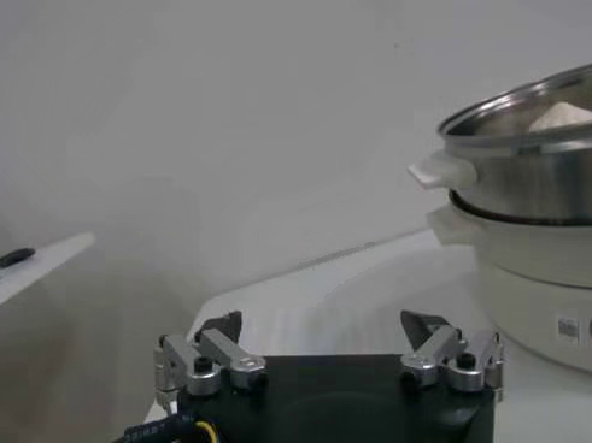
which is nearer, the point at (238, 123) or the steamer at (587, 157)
The steamer at (587, 157).
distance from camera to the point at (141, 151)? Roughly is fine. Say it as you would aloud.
Seventy-two centimetres.
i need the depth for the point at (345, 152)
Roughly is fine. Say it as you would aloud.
Seventy-one centimetres.
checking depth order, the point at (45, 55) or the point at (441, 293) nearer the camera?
The point at (441, 293).
